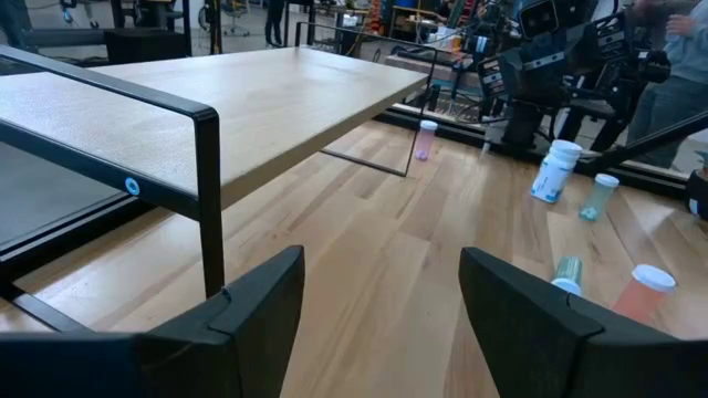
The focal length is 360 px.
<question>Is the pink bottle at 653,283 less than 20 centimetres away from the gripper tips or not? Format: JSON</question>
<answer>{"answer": false}</answer>
